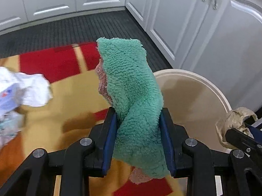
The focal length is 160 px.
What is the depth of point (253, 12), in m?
0.420
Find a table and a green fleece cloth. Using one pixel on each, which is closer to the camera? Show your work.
Table: at (78, 112), depth ≈ 22.9 cm
Green fleece cloth: at (132, 102), depth ≈ 11.1 cm
Comparison: 11.1 < 22.9
Answer: green fleece cloth
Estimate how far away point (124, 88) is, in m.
0.111
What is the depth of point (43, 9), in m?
1.116
